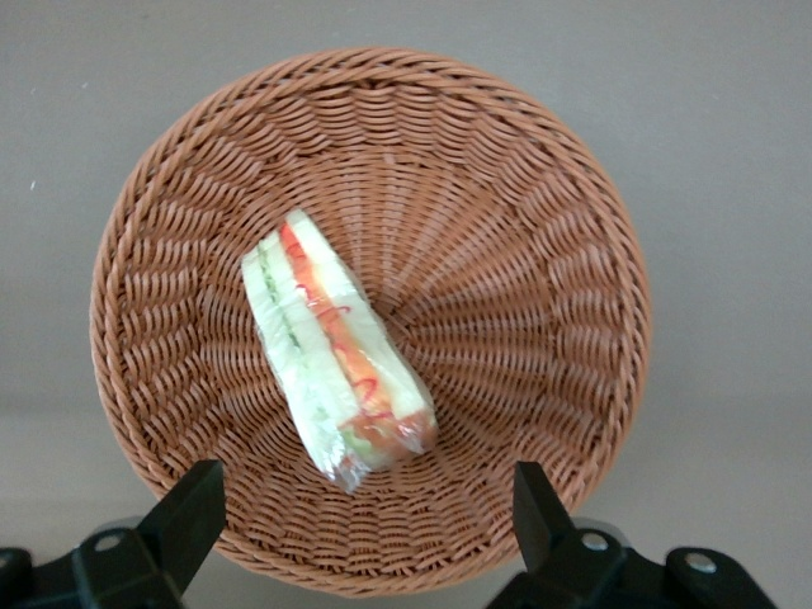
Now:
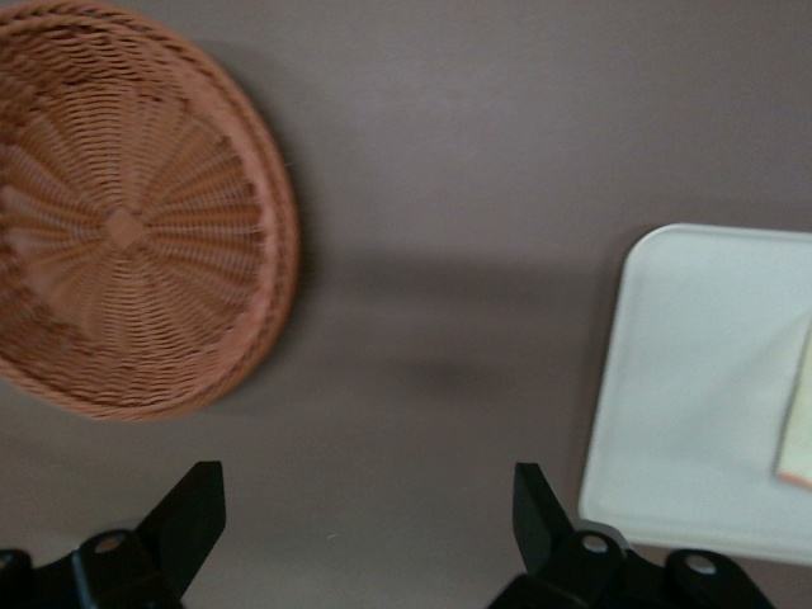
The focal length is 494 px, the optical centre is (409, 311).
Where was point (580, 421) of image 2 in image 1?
out of view
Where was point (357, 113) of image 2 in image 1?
[666, 167]
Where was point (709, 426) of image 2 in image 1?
out of view
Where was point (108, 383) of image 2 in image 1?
[355, 541]
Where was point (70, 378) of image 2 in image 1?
[304, 541]
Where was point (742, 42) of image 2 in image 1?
out of view
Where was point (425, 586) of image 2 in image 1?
out of view
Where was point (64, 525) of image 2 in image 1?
out of view
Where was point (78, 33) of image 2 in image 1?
[361, 90]
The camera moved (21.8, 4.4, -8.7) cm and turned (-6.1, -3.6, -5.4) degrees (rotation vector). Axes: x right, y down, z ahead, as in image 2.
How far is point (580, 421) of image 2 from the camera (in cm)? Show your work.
Match in image 1: out of view, so can't triangulate
Depth ≈ 40.5 cm
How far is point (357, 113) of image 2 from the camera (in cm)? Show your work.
Match in image 1: (666, 167)
Lens distortion: small
Without the rotation = (666, 167) rotated by (6.1, 3.6, 5.4) degrees = (733, 130)
Parallax in x = 733 − 357 = 376 px
Pixels from centre = 733 − 409 = 324 px
Depth = (focal length × move right − pixels from centre × move ahead) ÷ parallax = (494 × 21.8 − 324 × (-8.7)) ÷ 376 = (10769.2 − (-2818.8)) ÷ 376 = 13588 ÷ 376 = 36.1 cm
